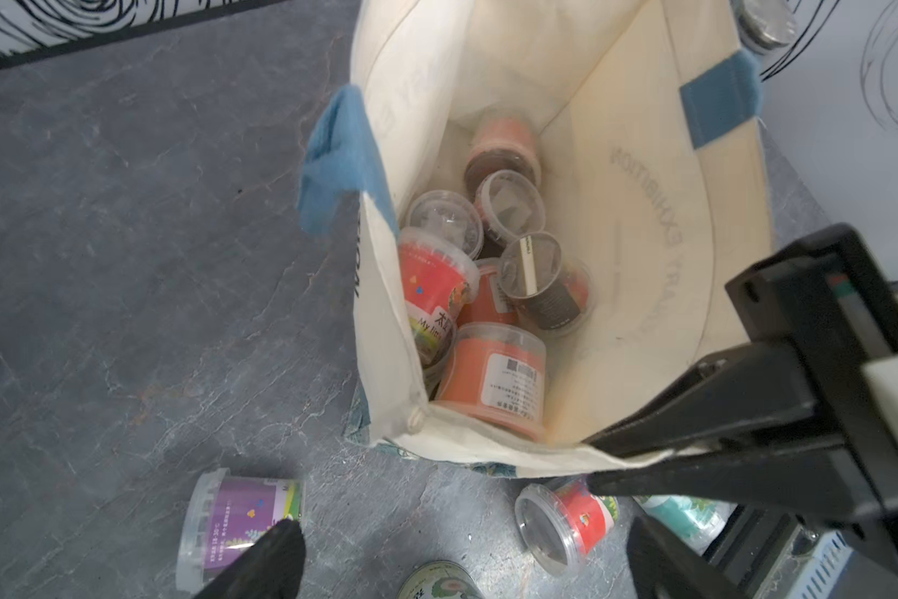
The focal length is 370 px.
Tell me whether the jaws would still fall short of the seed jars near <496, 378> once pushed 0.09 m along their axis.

Yes.

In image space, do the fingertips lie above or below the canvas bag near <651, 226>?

The fingertips appear below the canvas bag near <651, 226> in the image.

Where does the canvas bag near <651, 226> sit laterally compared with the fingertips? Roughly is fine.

Just about 0.13 m to the right.

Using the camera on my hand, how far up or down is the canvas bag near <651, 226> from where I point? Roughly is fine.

Go 0.03 m up.

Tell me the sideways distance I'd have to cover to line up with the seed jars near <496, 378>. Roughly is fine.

Should be 0.02 m to the right.

